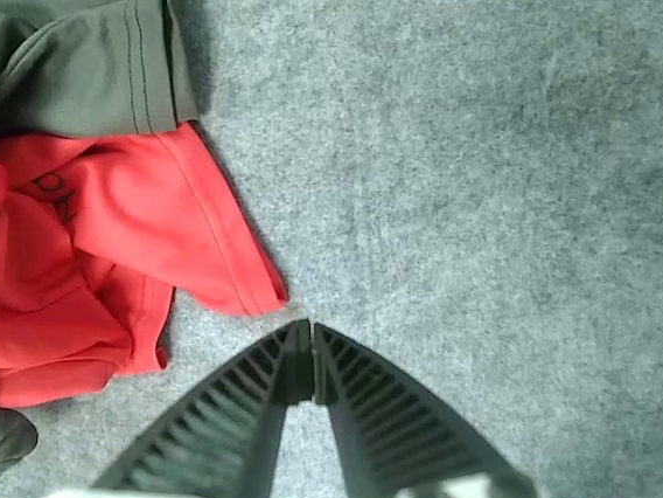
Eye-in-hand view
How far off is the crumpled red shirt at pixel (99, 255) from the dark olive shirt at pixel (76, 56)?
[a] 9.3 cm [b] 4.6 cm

a

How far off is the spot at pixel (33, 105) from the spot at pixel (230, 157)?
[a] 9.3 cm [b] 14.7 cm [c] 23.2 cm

a

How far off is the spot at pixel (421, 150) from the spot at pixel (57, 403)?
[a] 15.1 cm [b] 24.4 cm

b

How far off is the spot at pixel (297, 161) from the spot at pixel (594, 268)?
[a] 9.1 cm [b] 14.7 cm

b

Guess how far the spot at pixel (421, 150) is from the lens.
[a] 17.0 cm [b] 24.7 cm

b

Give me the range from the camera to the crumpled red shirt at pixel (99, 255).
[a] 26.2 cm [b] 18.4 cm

a

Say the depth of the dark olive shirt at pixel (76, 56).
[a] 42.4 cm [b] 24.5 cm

b

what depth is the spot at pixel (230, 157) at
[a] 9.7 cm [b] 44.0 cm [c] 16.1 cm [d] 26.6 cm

d

